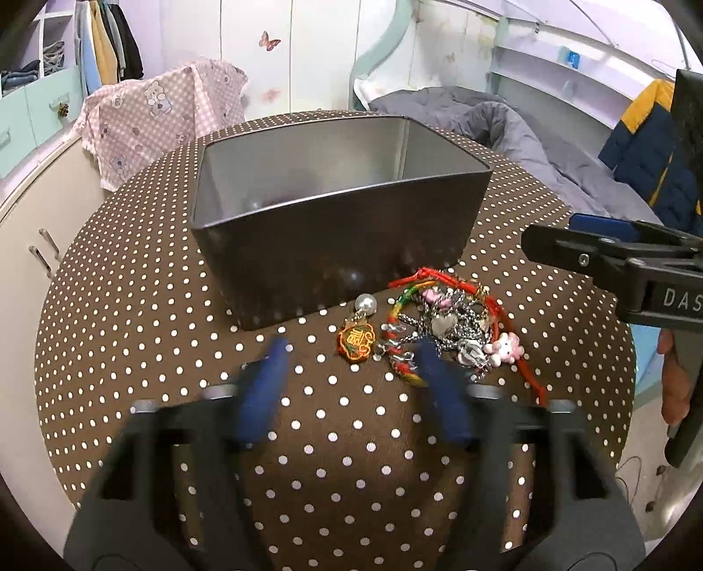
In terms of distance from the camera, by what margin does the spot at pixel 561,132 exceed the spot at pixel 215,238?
Approx. 41.9 inches.
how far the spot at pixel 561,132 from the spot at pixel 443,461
Approx. 75.1 inches.
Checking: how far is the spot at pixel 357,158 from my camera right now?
Approx. 7.4 inches.
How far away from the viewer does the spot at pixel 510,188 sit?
Approx. 9.9 inches.
